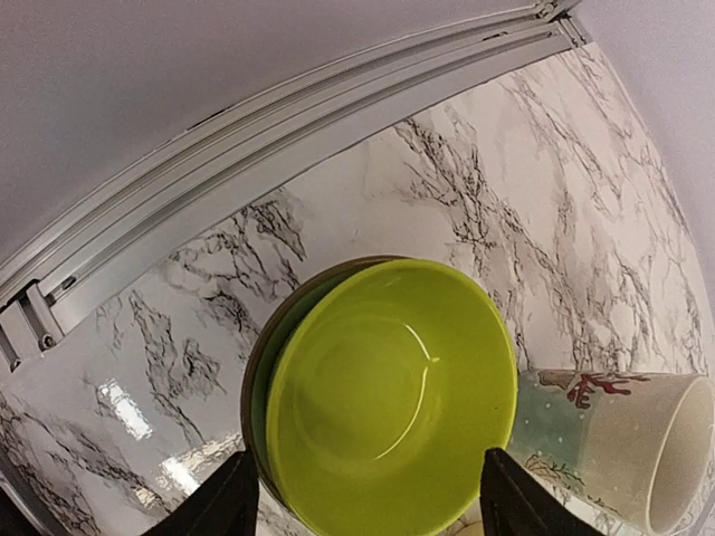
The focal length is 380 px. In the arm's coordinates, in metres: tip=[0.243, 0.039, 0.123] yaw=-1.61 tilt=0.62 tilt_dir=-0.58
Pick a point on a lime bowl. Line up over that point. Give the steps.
Lime bowl: at (410, 429)
Where the gripper would land: (317, 413)
Gap right in the image ≈ 0.045 m
Gap up in the image ≈ -0.013 m
Image right, in the arm's axes = (cos(yaw), sin(yaw)) = (cos(-1.61), sin(-1.61)) = (-0.039, -0.999)
Image up, in the arm's axes = (-sin(yaw), cos(yaw)) = (0.999, -0.039)
Move = gap right · image right + gap up · image up = 0.045 · (-0.039, -0.999) + (-0.013) · (0.999, -0.039) = (-0.015, -0.044) m
Target = tip + move = (0.243, 0.039) + (-0.015, -0.044) = (0.228, -0.005) m
Length of the move = √((-0.015)² + (-0.044)²) = 0.046 m
Already lined up (within 0.02 m)? 0.046 ≥ 0.02, so no
